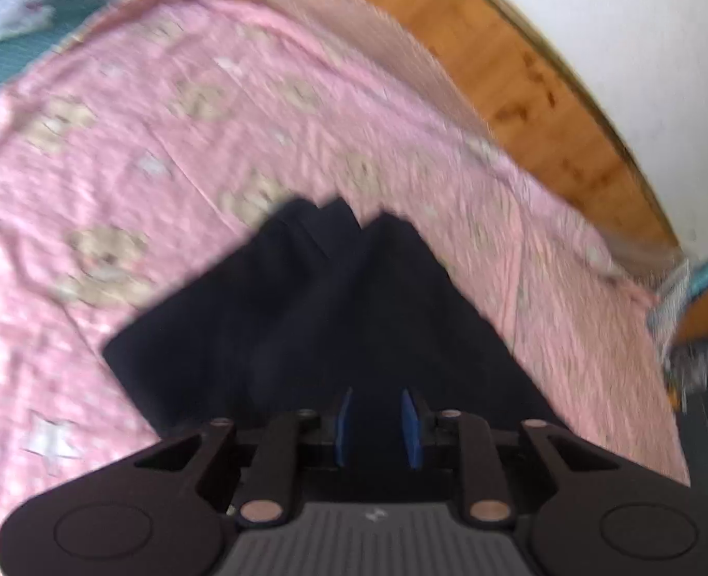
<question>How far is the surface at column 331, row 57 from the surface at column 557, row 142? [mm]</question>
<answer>416</answer>
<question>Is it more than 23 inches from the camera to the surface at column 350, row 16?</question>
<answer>no</answer>
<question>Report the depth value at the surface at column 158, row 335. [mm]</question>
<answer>178</answer>
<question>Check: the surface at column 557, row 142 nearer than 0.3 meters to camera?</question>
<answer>no</answer>
